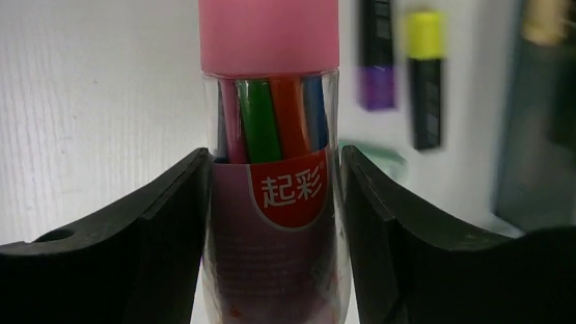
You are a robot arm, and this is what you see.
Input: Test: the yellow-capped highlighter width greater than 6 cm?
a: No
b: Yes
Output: a
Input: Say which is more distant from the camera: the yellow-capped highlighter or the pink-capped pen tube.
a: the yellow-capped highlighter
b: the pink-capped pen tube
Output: a
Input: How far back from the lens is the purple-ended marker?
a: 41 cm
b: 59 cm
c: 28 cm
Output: c
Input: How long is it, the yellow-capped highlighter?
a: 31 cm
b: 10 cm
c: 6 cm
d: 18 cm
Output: b
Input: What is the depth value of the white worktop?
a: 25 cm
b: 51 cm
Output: a
